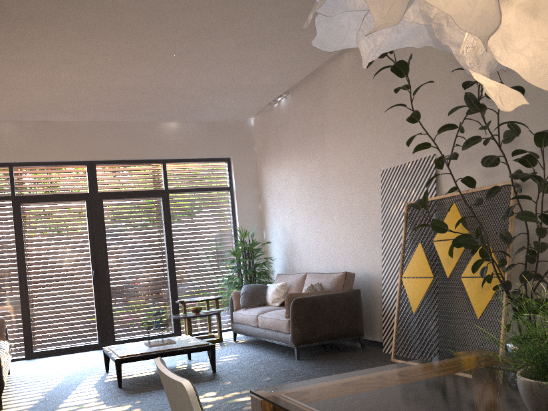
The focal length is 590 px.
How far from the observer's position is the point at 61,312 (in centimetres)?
881

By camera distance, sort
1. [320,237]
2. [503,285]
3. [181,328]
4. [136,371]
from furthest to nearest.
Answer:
[181,328], [320,237], [136,371], [503,285]

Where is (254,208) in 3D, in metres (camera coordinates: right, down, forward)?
(-0.33, 0.05, 10.03)

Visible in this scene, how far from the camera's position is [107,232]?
30.3 feet

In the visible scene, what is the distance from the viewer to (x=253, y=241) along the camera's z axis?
910cm

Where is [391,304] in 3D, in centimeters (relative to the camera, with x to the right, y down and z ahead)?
(127, 107, 632)

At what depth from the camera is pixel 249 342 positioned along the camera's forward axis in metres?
8.19

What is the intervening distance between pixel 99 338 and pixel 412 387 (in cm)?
789

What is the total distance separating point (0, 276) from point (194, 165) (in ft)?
11.3

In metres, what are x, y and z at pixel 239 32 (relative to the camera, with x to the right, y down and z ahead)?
(-0.34, -1.72, 6.00)

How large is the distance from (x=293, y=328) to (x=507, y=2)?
18.1 ft

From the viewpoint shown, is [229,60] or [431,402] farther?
[229,60]

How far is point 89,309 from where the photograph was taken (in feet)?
29.4

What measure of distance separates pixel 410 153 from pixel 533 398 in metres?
5.01

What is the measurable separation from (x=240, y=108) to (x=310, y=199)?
1790mm

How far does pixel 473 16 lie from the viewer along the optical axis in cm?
125

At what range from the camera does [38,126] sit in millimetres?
8863

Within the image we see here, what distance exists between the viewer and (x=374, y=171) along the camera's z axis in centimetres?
681

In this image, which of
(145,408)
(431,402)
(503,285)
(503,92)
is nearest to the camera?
(503,92)

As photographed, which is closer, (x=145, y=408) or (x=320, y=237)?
(x=145, y=408)

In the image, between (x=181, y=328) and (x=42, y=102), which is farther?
(x=181, y=328)

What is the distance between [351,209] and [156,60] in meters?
2.87

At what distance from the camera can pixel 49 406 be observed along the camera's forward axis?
5.21 meters
